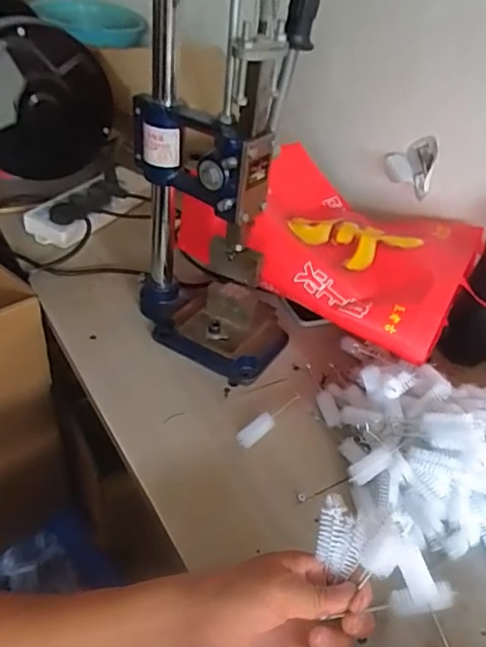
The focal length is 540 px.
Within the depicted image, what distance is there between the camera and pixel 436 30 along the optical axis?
808mm

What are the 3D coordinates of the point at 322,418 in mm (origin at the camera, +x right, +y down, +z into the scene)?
(98, 117, 633)

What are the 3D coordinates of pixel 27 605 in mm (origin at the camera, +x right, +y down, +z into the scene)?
(-154, 206, 390)

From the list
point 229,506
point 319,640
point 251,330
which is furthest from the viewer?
point 251,330

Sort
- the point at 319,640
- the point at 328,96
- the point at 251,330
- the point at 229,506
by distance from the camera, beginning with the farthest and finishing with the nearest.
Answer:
the point at 328,96 → the point at 251,330 → the point at 229,506 → the point at 319,640

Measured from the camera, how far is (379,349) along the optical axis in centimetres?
65.4

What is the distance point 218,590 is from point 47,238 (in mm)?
636

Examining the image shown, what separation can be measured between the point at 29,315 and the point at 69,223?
210 mm

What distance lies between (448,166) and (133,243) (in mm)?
586

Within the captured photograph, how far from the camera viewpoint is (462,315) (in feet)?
2.503

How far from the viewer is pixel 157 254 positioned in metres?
0.757

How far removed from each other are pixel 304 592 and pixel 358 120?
0.802 meters

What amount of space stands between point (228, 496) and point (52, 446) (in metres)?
0.459

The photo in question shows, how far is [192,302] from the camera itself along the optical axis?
737 millimetres

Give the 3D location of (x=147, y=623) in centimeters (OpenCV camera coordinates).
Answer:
(-7.0, 22.4, 39.1)

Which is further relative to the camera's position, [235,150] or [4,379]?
[4,379]

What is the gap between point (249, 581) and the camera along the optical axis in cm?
39.0

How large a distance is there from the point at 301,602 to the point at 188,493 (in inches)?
7.53

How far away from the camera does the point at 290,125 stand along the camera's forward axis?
0.960 metres

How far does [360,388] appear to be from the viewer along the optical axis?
62.1cm

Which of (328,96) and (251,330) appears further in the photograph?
(328,96)

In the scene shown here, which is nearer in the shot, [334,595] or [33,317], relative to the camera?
[334,595]

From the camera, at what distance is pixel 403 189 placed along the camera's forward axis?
1.020 metres
